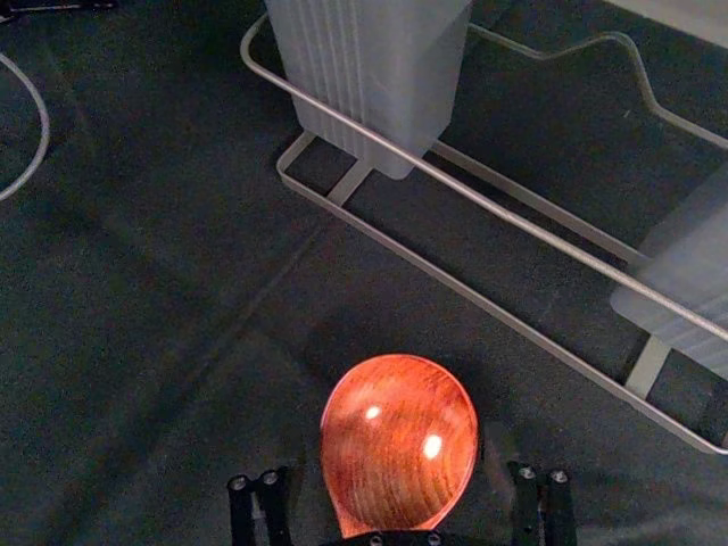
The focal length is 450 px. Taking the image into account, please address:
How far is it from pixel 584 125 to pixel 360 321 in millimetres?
172

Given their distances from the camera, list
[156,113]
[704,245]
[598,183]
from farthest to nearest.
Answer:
[156,113]
[598,183]
[704,245]

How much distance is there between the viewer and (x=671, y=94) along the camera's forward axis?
0.258 metres

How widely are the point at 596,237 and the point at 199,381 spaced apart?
205 mm

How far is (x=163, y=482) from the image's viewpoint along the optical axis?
19.2 centimetres

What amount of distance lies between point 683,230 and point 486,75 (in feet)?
0.588

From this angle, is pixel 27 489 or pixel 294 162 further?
pixel 294 162

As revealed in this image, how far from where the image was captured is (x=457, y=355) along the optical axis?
206mm

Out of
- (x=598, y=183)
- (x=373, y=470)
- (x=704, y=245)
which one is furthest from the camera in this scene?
(x=598, y=183)

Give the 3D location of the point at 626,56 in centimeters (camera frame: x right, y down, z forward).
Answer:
(15.9, -13.2, 26.8)

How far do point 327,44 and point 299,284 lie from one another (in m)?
0.112

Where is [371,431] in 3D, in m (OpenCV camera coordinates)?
(0.003, 0.064, 0.182)

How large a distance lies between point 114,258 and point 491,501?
21.4 cm

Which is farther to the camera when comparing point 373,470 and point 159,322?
point 159,322

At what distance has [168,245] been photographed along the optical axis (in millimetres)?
232

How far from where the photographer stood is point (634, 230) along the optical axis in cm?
22.9

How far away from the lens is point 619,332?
0.675ft

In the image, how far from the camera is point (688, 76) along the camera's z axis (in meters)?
0.262

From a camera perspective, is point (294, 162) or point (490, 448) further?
point (294, 162)

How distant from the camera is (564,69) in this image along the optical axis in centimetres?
26.9

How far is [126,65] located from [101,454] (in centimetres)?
23.1

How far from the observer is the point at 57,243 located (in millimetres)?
235

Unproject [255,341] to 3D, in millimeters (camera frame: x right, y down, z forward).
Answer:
(-51, 32, 212)
